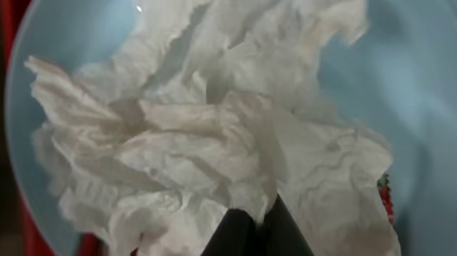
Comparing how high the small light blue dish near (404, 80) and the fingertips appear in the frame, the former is higher.
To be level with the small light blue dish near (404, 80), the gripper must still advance 5 cm.
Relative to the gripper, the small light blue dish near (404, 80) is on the right.
